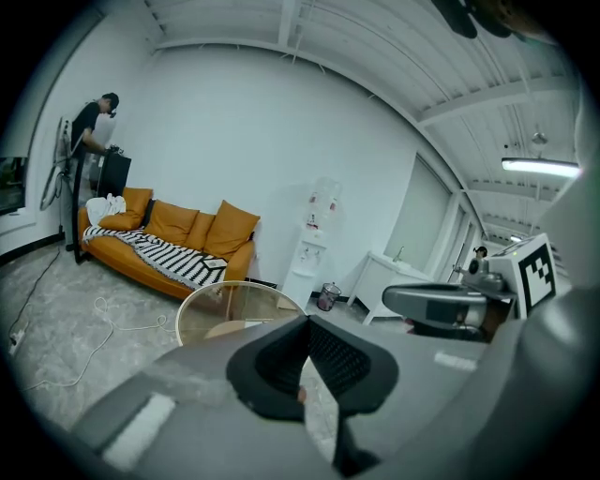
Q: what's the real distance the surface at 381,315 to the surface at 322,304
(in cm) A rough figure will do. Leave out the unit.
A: 67
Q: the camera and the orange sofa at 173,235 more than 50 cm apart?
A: Yes.
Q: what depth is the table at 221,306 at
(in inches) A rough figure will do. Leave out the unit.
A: 29
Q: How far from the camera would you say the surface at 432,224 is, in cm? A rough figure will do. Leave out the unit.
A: 190
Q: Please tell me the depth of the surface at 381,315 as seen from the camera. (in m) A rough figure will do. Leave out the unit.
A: 1.36
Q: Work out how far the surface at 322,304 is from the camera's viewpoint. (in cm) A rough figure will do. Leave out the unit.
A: 148
